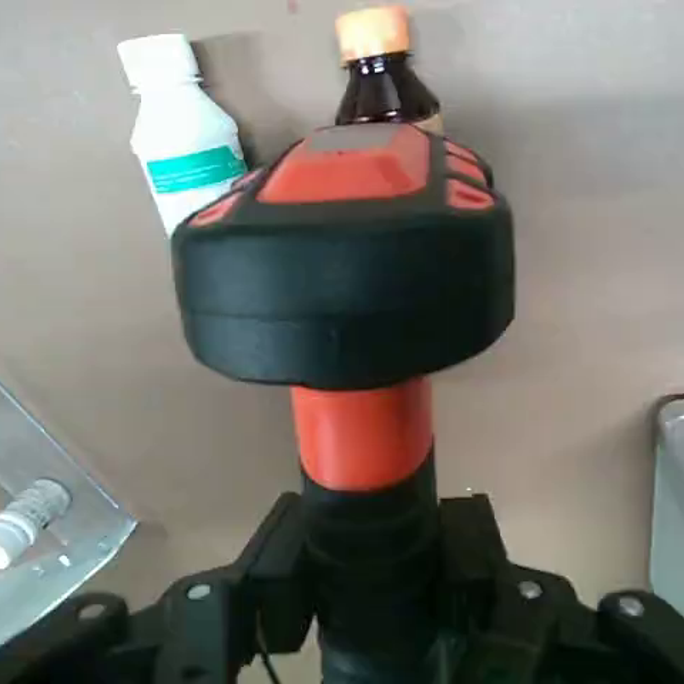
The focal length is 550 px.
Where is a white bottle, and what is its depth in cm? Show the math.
Location: (180, 136)
Opposite edges: (131, 145), (222, 107)
Apparent size = sqrt((222 - 131)^2 + (145 - 107)^2) = 99 px
Physical size: about 4.2 cm
Distance from the camera = focal length * physical size / apparent size = 550 * 4.2 / 99 = 23.3 cm
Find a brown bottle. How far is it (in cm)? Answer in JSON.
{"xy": [382, 84], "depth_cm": 21.5}
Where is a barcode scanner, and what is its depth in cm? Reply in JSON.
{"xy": [345, 285], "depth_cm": 7.5}
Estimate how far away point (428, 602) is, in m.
0.116
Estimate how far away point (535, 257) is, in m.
0.274
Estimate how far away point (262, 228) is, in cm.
7.6
